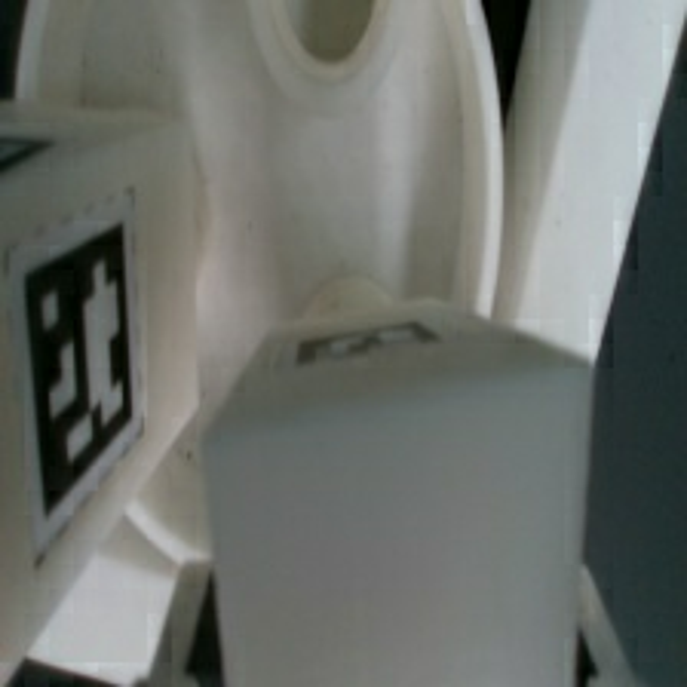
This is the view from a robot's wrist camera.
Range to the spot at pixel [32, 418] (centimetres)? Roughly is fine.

7

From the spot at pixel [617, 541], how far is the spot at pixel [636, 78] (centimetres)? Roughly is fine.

9

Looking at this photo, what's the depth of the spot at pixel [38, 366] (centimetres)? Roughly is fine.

7

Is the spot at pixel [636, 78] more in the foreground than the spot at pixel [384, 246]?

Yep.

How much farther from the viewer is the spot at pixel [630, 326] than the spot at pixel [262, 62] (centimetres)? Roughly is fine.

3

